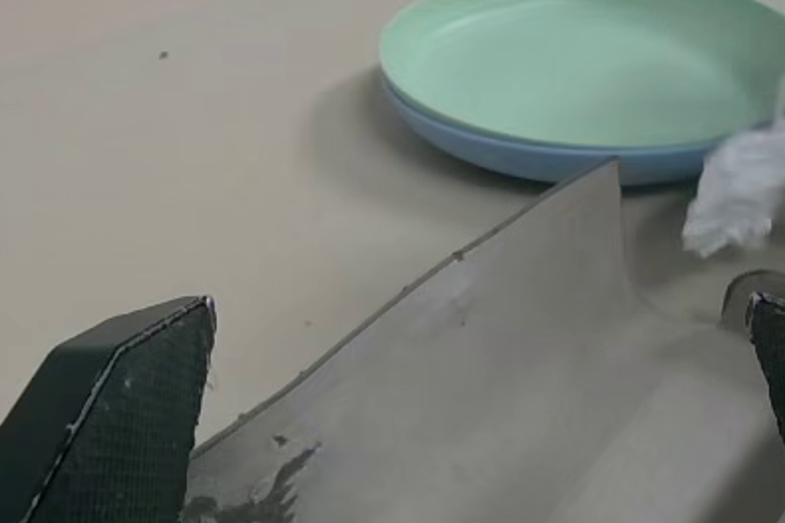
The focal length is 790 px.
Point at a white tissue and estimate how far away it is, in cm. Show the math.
Pixel: (756, 166)
Endpoints: (712, 153), (780, 206)
Span in pixels = √((780 − 712)² + (206 − 153)²) = 86 px
True span ≈ 2.6 cm
Depth = focal length × true span ÷ span in pixels = 790 × 2.6 ÷ 86 = 23.9 cm
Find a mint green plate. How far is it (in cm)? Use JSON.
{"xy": [619, 62], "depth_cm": 38.6}
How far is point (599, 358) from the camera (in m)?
0.229
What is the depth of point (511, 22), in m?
0.412
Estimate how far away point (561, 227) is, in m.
0.217
